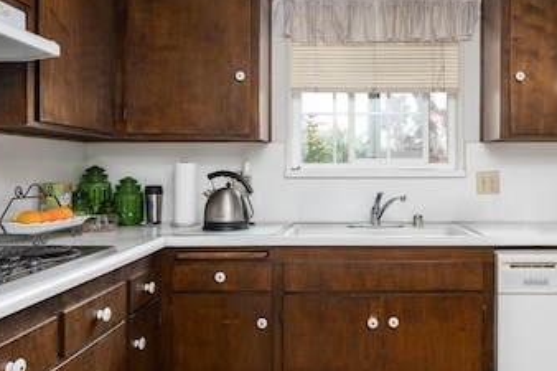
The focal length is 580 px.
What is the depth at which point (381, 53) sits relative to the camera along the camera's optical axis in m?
2.91

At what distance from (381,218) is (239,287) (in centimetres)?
90

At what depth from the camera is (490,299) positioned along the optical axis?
7.50ft

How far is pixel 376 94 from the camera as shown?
9.84 feet

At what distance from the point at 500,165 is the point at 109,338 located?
80.6 inches

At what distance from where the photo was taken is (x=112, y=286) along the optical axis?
6.09 ft

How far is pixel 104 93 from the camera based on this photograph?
2.48m

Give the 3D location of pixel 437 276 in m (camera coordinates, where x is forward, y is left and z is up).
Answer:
(2.29, -0.64, -0.36)

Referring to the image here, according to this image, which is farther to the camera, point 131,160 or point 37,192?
point 131,160

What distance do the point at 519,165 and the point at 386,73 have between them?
82 cm

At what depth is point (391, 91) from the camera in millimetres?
2924

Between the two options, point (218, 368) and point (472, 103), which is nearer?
point (218, 368)

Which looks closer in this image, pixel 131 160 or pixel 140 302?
pixel 140 302

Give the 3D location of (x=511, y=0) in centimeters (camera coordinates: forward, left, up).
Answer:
(256, -105, 83)

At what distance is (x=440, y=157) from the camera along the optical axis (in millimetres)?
2990

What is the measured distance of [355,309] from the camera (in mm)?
2318

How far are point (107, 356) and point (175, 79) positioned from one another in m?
1.30

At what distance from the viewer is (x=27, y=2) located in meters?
1.87

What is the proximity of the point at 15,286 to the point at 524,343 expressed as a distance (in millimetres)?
1880

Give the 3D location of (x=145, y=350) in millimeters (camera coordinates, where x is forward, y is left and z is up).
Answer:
(2167, 491, -612)

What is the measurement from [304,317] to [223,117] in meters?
0.95
